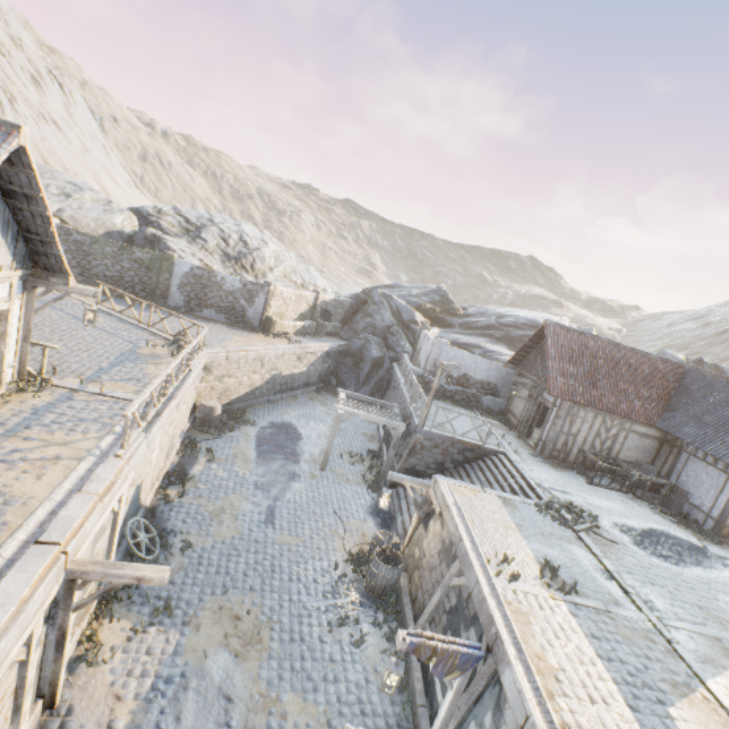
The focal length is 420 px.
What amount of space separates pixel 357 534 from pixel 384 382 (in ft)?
55.9

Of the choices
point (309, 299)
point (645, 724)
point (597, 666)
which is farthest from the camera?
point (309, 299)

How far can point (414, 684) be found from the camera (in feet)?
30.5

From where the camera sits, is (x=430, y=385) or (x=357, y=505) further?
(x=430, y=385)

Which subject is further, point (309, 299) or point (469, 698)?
point (309, 299)

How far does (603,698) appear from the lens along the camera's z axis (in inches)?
265

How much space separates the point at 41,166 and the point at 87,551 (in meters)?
32.2

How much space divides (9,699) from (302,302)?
2702 centimetres

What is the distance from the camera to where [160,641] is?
913 centimetres

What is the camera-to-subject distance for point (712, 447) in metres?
15.7

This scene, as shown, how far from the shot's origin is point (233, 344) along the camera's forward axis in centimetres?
2246

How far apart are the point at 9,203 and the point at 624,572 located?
56.0 ft

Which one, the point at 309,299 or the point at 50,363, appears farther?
the point at 309,299

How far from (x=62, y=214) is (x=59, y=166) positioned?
3111 centimetres

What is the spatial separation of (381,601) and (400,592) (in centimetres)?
62

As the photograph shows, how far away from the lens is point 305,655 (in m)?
9.70

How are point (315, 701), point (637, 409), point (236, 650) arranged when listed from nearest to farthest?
1. point (315, 701)
2. point (236, 650)
3. point (637, 409)

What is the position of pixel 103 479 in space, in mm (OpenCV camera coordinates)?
(-5139, 2286, 8473)

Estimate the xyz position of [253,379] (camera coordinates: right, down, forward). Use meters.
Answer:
(-6.00, 0.84, 23.28)

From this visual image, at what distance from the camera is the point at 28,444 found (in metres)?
9.11

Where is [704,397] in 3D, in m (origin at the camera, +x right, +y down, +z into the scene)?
(15.37, 1.51, 18.37)

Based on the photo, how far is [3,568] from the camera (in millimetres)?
6104

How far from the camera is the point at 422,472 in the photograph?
18.5 m
